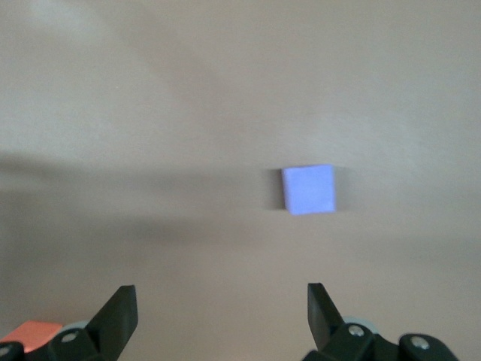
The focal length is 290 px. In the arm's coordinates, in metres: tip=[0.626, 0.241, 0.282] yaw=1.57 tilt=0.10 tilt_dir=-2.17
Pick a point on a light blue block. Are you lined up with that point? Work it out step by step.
Light blue block: at (310, 192)
Spot straight below the gripper: (248, 209)
Offset right in the picture: about 0.082 m
Offset up in the picture: about 0.032 m
Picture right, in the arm's axes = (cos(yaw), sin(yaw)) = (cos(1.57), sin(1.57)) = (0.001, 1.000)
Picture up, in the arm's axes = (-sin(yaw), cos(yaw)) = (-1.000, 0.001)
Move = offset right * picture right + offset up * picture up = 0.082 * (0.001, 1.000) + 0.032 * (-1.000, 0.001) = (-0.032, 0.082) m
Goal = tip + move = (0.626, 0.241) + (-0.032, 0.082) = (0.594, 0.323) m
Length of the move = sqrt((-0.032)^2 + 0.082^2) = 0.088 m
Lined up (within 0.02 m)? 0.088 >= 0.02, so no
